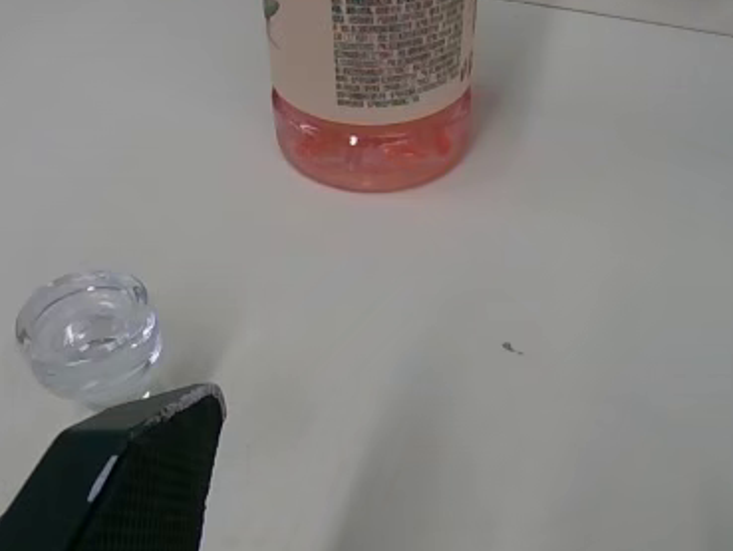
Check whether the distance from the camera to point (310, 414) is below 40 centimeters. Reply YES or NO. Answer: YES
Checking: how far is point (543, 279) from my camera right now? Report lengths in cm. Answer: 20.9 centimeters
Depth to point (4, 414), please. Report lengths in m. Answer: 0.180 meters
